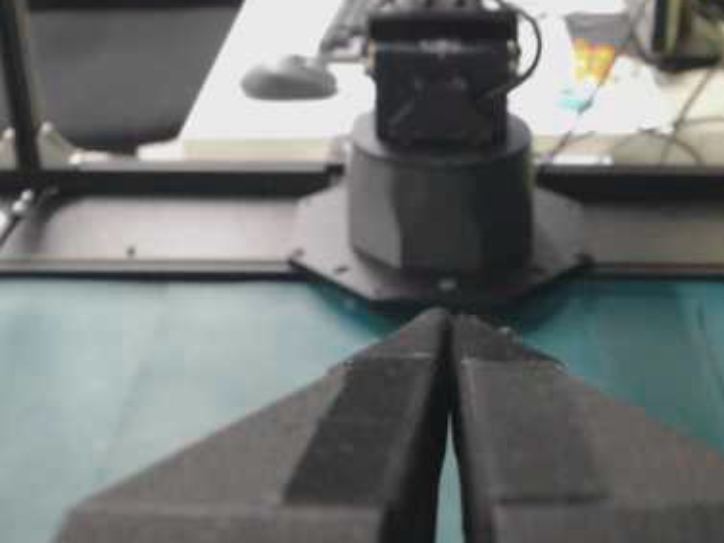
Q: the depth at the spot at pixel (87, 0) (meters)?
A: about 2.205 meters
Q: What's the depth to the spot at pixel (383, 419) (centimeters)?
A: about 11.3 centimeters
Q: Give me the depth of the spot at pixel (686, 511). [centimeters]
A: about 9.1 centimeters
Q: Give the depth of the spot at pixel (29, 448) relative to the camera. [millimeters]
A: about 674 millimeters
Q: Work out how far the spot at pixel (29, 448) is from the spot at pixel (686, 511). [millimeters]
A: about 621 millimeters
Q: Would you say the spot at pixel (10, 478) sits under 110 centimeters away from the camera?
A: yes
